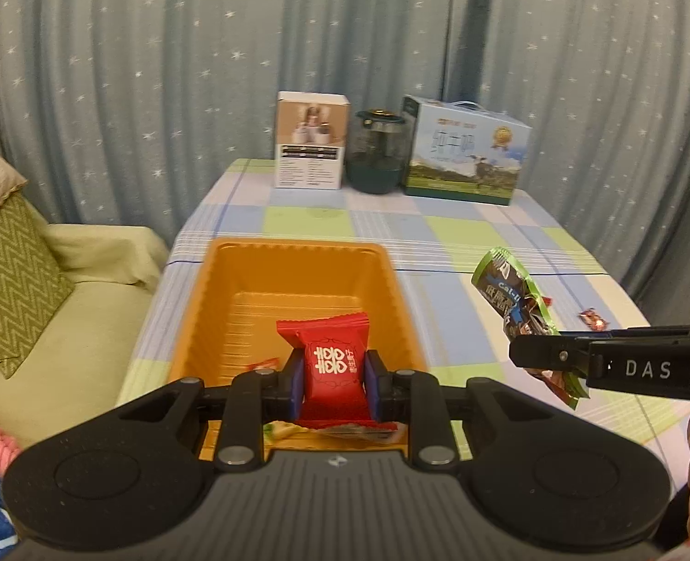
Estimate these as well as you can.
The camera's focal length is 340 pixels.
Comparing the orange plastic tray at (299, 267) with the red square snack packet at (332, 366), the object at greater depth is the orange plastic tray.
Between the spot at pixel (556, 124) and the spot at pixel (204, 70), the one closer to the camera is the spot at pixel (204, 70).
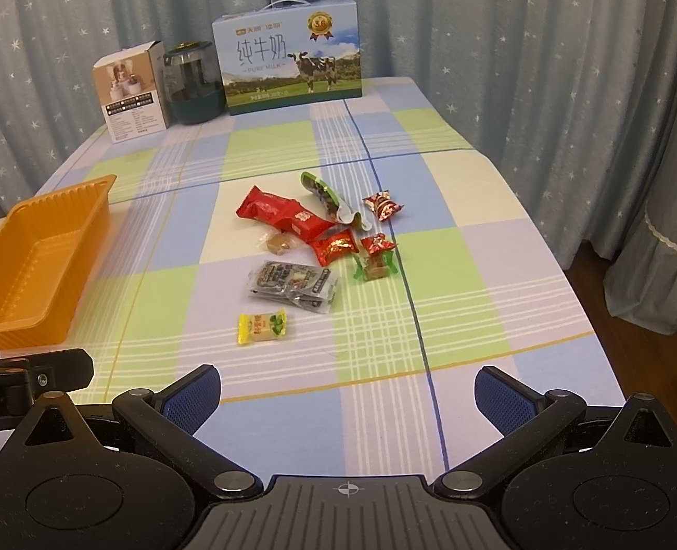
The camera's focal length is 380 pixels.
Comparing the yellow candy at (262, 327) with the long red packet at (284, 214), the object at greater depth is the long red packet.
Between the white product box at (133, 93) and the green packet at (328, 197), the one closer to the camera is the green packet.
